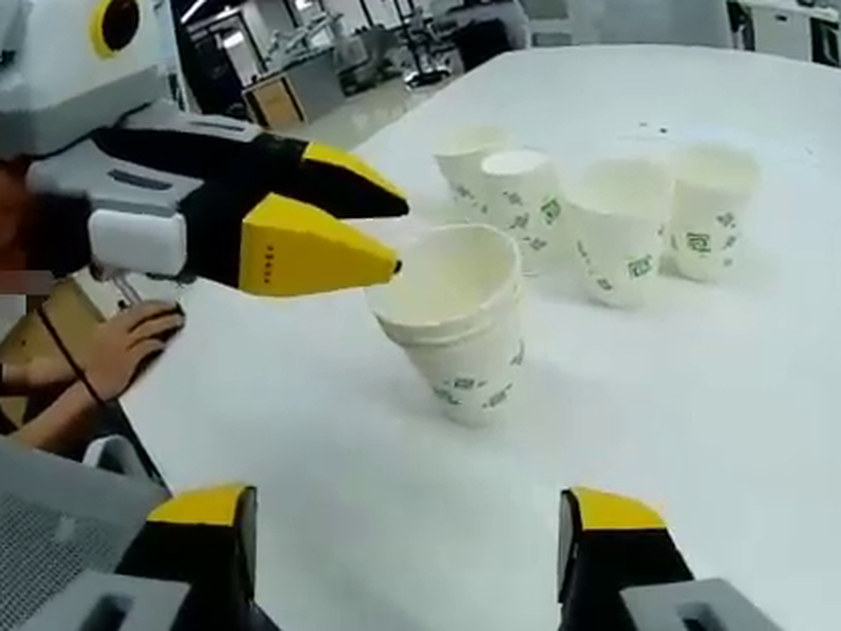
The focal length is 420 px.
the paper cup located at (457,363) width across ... 6 cm
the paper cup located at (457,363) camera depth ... 20 cm
